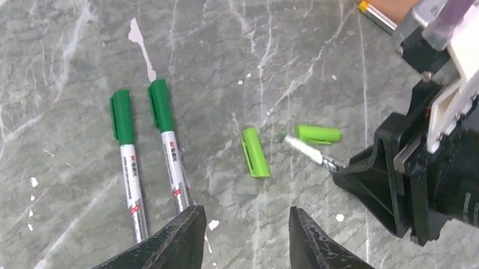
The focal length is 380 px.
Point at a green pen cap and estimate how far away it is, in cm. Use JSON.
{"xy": [251, 143], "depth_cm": 31.1}
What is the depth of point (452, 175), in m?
0.220
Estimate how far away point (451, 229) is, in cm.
37.5
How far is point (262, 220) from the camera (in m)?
0.312
